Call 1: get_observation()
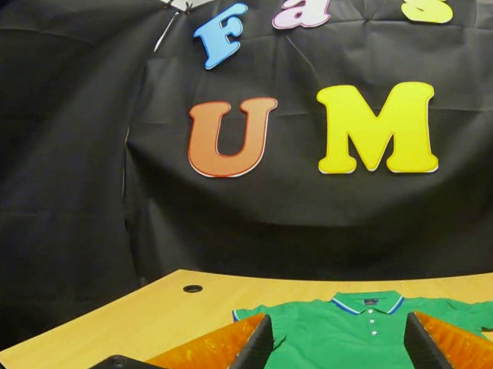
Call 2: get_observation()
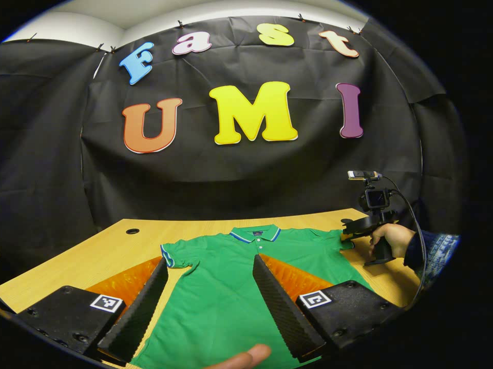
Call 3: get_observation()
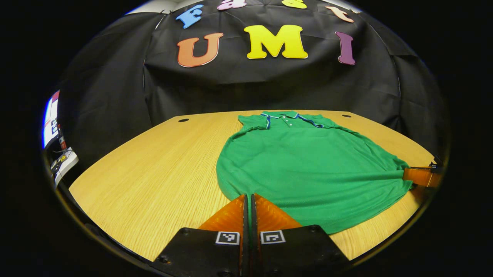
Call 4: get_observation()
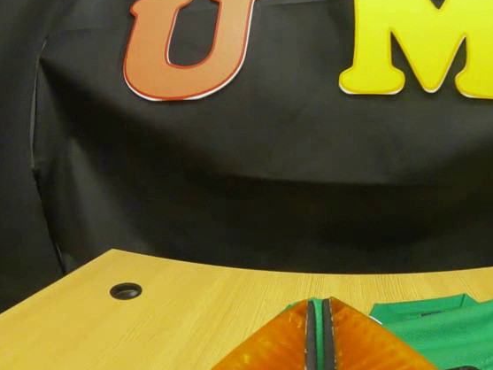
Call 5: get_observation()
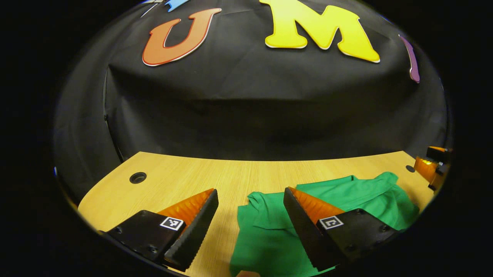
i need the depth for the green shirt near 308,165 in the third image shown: It's roughly 189 millimetres from the lens.
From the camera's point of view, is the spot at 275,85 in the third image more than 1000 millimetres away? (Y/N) N.
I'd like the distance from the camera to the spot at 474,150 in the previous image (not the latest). Somewhere near 332 millimetres.
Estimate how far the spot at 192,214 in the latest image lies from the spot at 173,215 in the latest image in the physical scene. Estimated: 17 millimetres.
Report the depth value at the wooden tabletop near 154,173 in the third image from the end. It's 184 millimetres away.
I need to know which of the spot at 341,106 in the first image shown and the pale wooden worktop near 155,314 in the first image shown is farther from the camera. Probably the spot at 341,106 in the first image shown.
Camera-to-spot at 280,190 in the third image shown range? Around 146 millimetres.
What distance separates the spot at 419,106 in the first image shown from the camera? That's 480 millimetres.
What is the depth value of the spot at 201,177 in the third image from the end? 183 millimetres or so.
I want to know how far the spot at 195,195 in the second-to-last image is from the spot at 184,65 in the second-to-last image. About 262 millimetres, straight-line.
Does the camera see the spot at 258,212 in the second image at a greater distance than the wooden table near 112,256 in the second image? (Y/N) Y.
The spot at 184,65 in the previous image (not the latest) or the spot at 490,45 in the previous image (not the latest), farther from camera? Looks like the spot at 184,65 in the previous image (not the latest).
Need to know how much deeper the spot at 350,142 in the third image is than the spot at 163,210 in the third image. 110 millimetres.
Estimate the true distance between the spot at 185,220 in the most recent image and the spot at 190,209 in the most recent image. 17 millimetres or so.
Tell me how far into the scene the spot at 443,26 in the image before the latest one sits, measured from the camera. About 295 millimetres.
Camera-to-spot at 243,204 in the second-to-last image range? 488 millimetres, roughly.
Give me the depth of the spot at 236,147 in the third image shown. The spot at 236,147 in the third image shown sits about 263 millimetres away.
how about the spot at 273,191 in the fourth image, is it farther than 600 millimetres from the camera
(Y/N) N.
